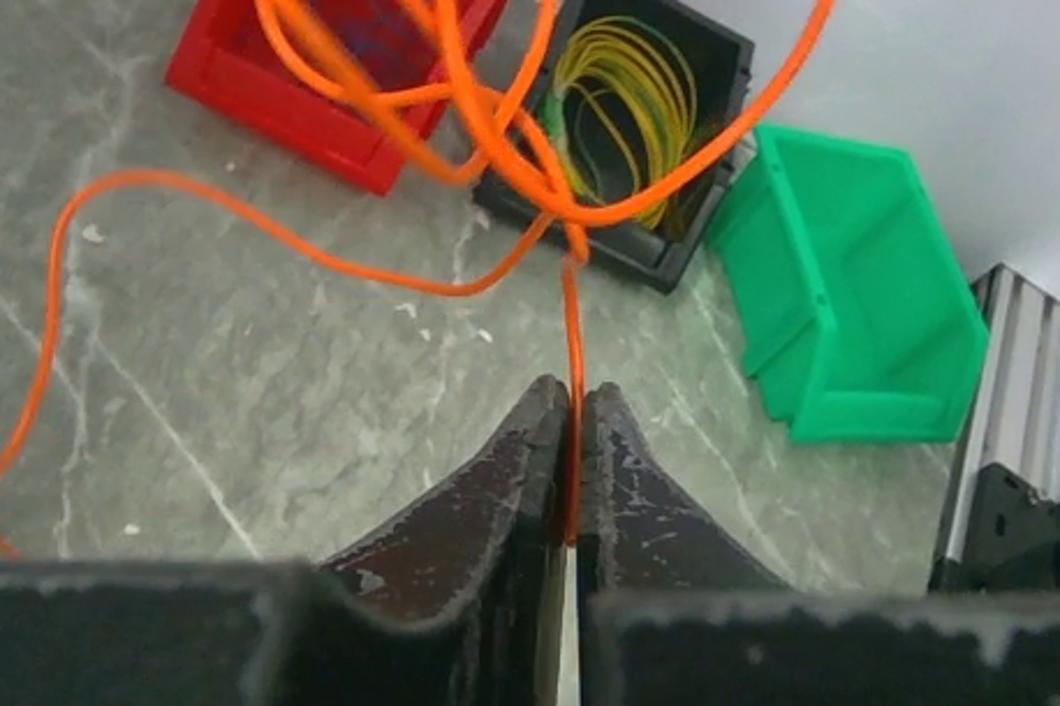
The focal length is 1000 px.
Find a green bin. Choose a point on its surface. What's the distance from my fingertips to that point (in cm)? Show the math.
Where the fingertips would meet: pixel (579, 399), depth ~ 14.9 cm
Green bin: pixel (871, 297), depth ~ 64.4 cm
Forward = object depth - fingertip depth = 64.4 - 14.9 = 49.5 cm
Right of the fingertips ~ 16.8 cm
Down from the fingertips ~ -0.7 cm
Straight-line distance = sqrt(forward**2 + right**2 + down**2) = sqrt(49.5**2 + 16.8**2 + (-0.7)**2) = 52.3 cm
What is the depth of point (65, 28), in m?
0.51
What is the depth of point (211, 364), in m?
0.44
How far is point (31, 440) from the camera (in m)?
0.39
